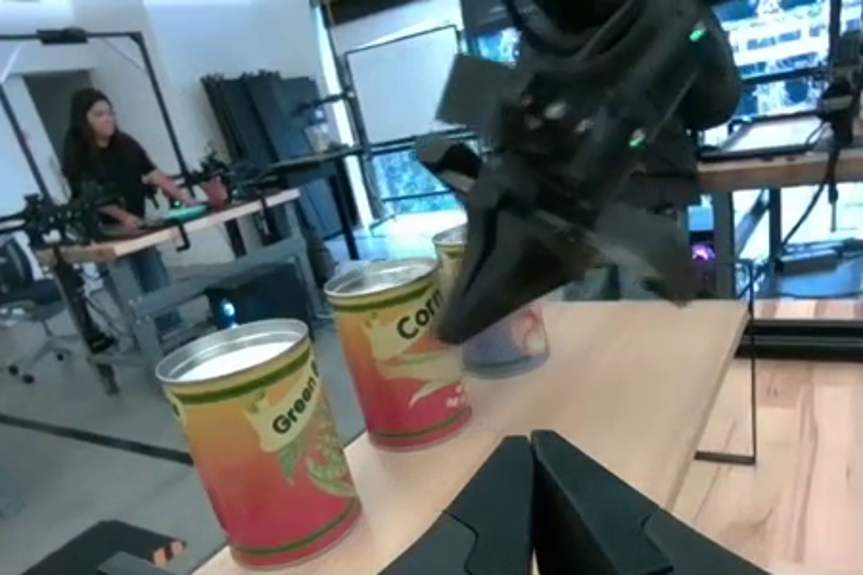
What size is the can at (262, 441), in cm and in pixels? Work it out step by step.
Actual span ≈ 11.5 cm
Endpoints: (225, 329), (302, 560)
Span in the image = √((302 − 225)² + (560 − 329)²) = 243 px
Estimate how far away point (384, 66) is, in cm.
485.1
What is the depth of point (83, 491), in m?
2.52
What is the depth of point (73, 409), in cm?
340.5
